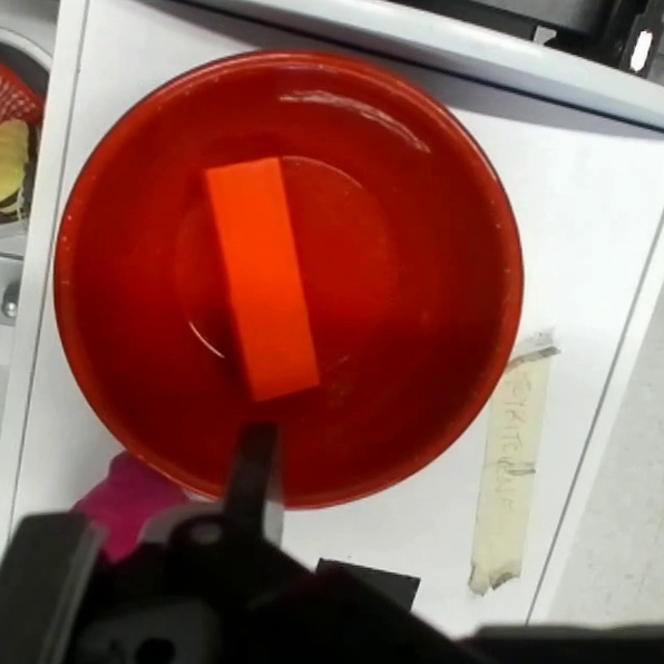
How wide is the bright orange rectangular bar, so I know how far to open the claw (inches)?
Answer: approx. 1.1 inches
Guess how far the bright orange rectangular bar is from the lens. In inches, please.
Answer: approx. 12.2 inches
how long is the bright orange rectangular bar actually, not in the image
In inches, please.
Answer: approx. 3.6 inches
